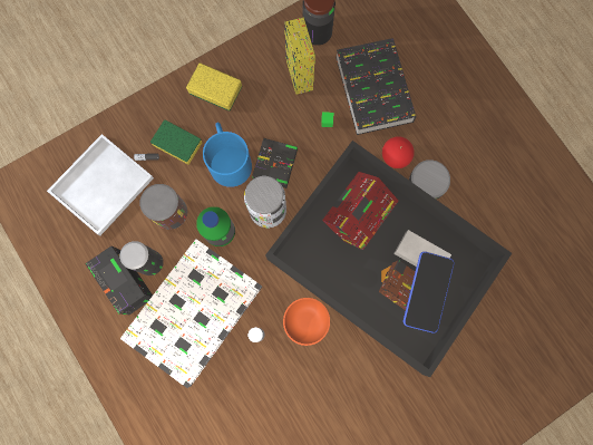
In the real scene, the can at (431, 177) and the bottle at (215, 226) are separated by 0.47 m, point to point.
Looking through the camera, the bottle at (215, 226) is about 1.14 m away.
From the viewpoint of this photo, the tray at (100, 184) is 1.28 m away.
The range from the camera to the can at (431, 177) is 1.25 m.
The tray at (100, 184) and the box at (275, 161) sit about 0.38 m from each other.
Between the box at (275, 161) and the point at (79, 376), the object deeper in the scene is the point at (79, 376).
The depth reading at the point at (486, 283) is 1.17 m.
